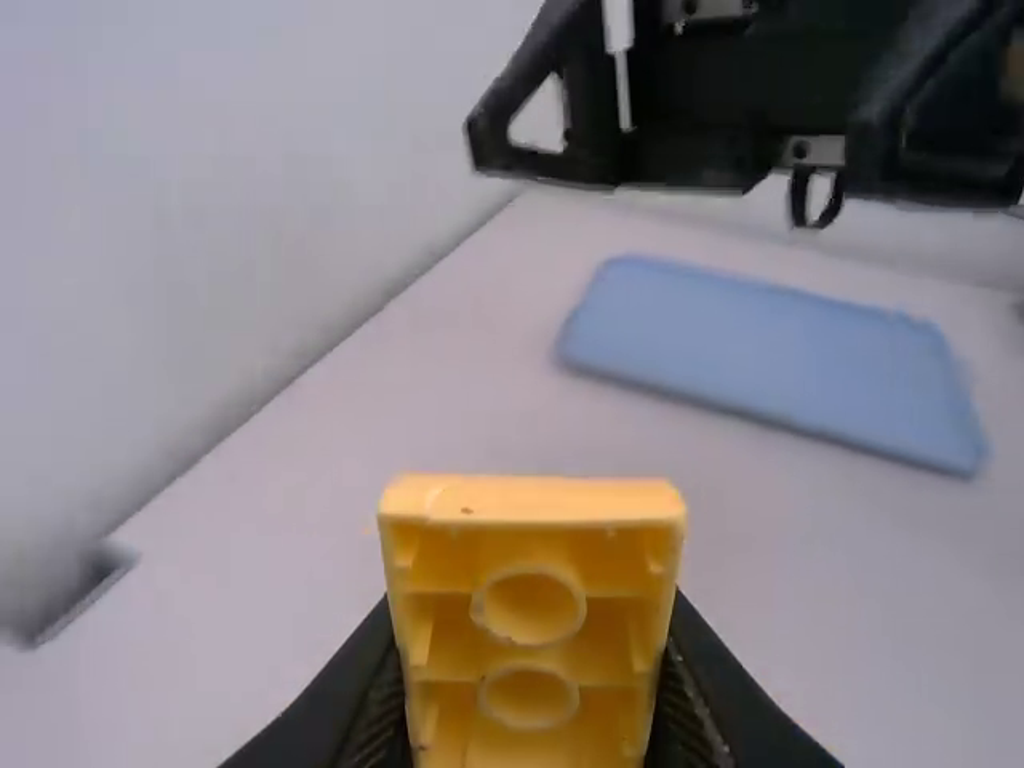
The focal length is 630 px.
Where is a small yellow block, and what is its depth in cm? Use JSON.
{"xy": [532, 584], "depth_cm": 7.1}
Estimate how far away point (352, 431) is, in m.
0.484
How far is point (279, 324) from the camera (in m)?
0.512
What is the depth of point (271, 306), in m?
0.498
